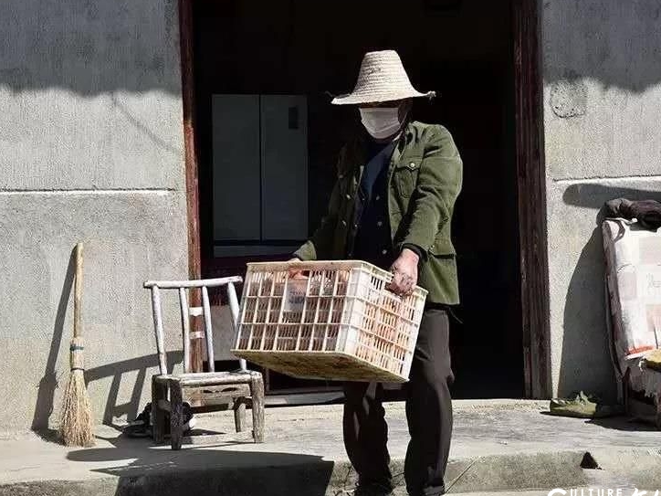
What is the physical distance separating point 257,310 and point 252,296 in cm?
8

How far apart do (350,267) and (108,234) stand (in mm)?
2967

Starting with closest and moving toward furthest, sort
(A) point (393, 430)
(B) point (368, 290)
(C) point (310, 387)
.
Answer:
(B) point (368, 290) → (A) point (393, 430) → (C) point (310, 387)

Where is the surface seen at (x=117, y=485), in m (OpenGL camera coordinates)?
(-1.03, -1.15, -5.73)

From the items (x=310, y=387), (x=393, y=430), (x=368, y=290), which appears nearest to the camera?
(x=368, y=290)

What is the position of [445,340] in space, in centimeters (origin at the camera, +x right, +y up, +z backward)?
(50, -40, -518)

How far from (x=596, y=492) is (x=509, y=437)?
0.96 meters

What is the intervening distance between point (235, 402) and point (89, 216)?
1487mm

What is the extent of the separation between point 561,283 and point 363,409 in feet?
9.04

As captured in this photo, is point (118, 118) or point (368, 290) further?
point (118, 118)

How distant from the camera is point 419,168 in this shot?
523cm

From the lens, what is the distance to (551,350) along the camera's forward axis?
25.2ft

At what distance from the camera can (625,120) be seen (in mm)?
7758

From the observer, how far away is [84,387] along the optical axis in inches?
274

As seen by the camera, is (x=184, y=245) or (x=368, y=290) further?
(x=184, y=245)

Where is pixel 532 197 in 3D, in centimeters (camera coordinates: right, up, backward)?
(133, 33, -779)

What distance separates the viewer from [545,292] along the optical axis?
771cm

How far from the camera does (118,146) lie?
727 cm

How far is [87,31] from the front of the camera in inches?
285

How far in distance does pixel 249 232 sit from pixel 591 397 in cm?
315

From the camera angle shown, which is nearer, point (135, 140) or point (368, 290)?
point (368, 290)

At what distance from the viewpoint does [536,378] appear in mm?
7779

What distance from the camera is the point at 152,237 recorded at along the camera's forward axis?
7.29m
